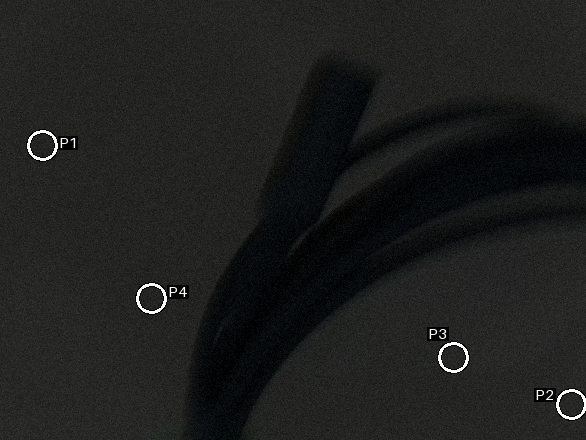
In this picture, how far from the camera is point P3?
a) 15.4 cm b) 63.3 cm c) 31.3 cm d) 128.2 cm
c)
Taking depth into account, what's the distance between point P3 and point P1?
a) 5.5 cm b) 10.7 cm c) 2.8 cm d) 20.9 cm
d)
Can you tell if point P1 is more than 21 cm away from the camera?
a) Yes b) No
a)
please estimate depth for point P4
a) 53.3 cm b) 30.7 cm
b)
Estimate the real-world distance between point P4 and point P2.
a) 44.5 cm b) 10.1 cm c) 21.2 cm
c)
